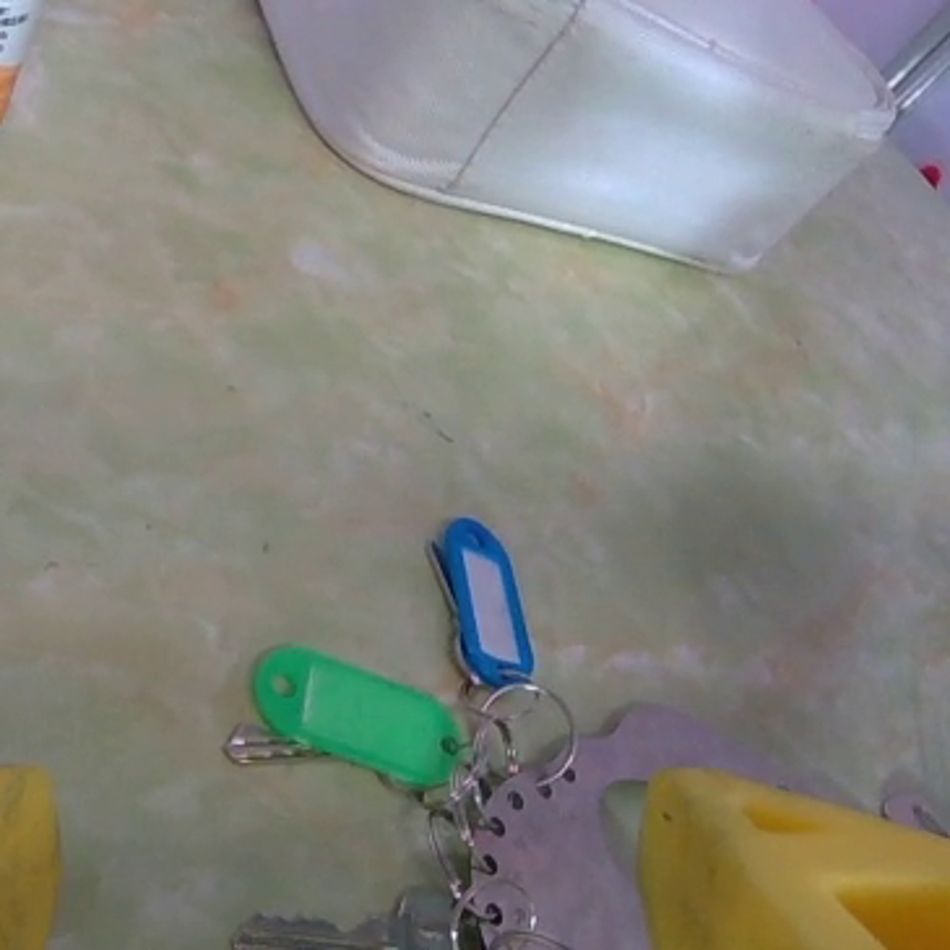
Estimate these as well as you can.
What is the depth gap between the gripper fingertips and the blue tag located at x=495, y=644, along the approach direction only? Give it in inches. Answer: Looks like 4.8 inches.
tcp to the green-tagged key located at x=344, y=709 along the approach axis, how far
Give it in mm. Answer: 88 millimeters more.
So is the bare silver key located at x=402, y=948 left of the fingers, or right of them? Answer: Should be right.
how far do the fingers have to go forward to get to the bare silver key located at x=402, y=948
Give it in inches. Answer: About 2.1 inches, forward only.
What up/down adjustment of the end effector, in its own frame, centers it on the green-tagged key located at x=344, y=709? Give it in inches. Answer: You'd move 3.1 inches down.
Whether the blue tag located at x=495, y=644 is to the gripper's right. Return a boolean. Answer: True
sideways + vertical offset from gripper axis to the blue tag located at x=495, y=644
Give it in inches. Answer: You'd move 1.4 inches right and 3.6 inches down.
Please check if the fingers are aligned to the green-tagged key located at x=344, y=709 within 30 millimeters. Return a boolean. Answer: False
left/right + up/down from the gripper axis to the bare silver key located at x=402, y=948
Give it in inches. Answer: Go 0.4 inches right and 4.2 inches down.
